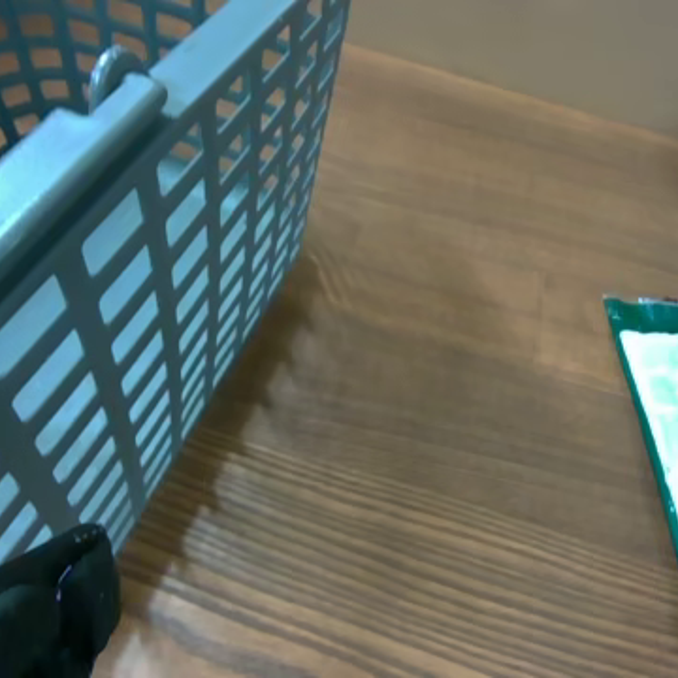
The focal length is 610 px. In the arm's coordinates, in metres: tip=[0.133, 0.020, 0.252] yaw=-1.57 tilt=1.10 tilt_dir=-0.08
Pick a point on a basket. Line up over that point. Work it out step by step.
Basket: at (87, 170)
Going straight down, the gripper lands: below the picture
Gap right in the picture ≈ -0.071 m
Gap up in the picture ≈ 0.074 m
Picture right, in the arm's axes = (cos(yaw), sin(yaw)) = (cos(-1.57), sin(-1.57)) = (0.001, -1.000)
Picture up, in the arm's axes = (-sin(yaw), cos(yaw)) = (1.000, 0.001)
Move = gap right · picture right + gap up · picture up = -0.071 · (0.001, -1.000) + 0.074 · (1.000, 0.001) = (0.074, 0.071) m
New position = tip + move = (0.133, 0.020) + (0.074, 0.071) = (0.207, 0.091) m
Length of the move = √(0.074² + 0.071²) = 0.103 m
Lined up already (within 0.02 m)? 0.103 ≥ 0.02, so no
